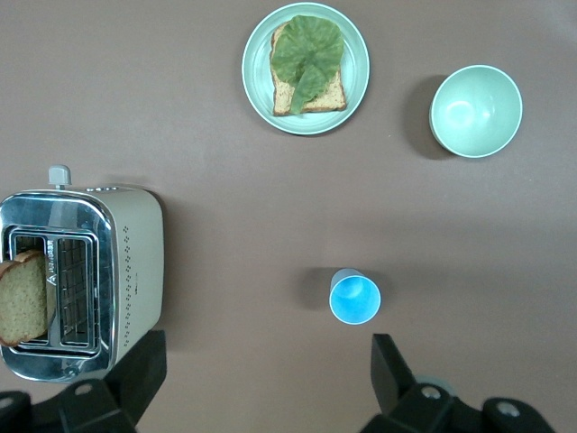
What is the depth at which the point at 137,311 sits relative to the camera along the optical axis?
50.2 cm

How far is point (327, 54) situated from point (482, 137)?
27.9 cm

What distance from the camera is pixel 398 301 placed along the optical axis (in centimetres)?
61.3

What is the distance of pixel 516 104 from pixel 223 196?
479 mm

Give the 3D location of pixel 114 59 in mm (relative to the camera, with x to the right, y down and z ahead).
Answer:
(-291, -265, 569)

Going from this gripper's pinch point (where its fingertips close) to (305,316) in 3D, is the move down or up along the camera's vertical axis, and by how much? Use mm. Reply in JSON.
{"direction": "down", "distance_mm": 107}

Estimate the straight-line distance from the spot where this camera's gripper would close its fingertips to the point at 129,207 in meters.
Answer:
0.390

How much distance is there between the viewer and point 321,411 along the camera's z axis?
25.26 inches

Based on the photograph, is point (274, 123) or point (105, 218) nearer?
point (105, 218)

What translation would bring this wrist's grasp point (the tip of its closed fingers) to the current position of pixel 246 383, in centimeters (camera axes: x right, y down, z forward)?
(-7.2, 23.7, 47.2)

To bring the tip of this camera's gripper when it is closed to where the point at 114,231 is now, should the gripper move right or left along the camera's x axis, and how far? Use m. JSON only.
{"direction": "left", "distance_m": 0.209}

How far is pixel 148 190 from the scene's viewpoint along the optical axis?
595mm

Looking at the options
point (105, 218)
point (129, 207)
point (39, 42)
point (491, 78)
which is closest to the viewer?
point (105, 218)

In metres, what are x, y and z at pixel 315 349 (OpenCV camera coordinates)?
(0.043, 0.232, 0.627)

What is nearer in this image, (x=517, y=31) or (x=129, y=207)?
(x=129, y=207)

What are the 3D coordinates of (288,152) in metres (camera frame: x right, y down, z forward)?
(-0.004, -0.113, 0.584)

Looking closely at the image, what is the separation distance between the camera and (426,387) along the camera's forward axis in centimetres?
11.0

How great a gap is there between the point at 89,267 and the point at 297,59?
41.3cm

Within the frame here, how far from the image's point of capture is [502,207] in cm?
59.0

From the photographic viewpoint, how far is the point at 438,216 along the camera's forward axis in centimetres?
59.3

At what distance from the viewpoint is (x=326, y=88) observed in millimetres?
544

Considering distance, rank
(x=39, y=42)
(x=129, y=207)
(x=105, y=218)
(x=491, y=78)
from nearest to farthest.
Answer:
(x=105, y=218)
(x=129, y=207)
(x=491, y=78)
(x=39, y=42)

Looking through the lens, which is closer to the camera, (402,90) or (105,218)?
(105,218)

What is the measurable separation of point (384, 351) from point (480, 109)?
0.550 meters

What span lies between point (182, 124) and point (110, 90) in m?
0.132

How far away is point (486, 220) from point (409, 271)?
0.512 ft

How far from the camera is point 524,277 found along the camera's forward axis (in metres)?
0.604
